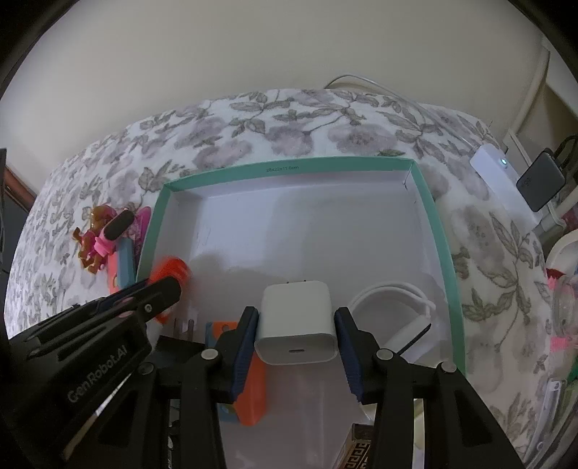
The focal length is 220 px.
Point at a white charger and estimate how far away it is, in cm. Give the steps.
Position in the image: (294, 327)
Edge pixels: (258, 327), (333, 320)
Apparent span = sqrt((333 - 258)^2 + (327 - 320)^2) = 75 px
Real span: about 3.6 cm
Depth = focal length * real span / apparent span = 220 * 3.6 / 75 = 10.6 cm
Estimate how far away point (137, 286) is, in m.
0.129
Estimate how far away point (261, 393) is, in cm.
11.6
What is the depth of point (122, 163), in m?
0.261
